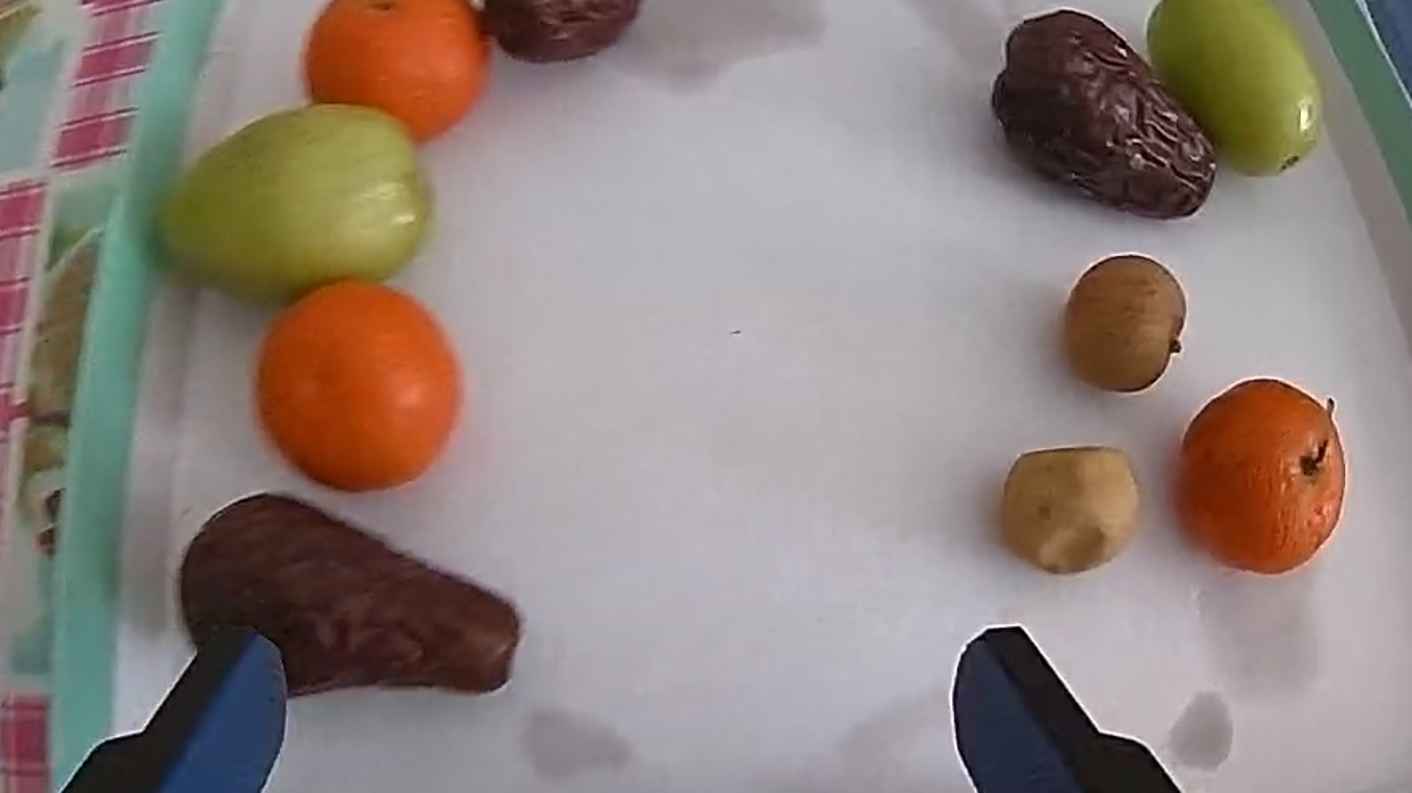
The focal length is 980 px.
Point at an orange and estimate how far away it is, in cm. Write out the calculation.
Pixel: (356, 372)
Edges: (357, 282), (357, 490)
Size in pixels = 490 − 282 = 208 px
Real size ≈ 3.4 cm
Depth = focal length × real size ÷ size in pixels = 980 × 3.4 ÷ 208 = 16.0 cm
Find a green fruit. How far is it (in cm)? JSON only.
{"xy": [1221, 43], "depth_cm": 17.2}
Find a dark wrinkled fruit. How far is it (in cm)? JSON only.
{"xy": [1080, 107], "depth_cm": 16.9}
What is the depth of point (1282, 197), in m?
0.193
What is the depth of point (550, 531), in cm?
16.8
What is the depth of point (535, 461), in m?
0.172
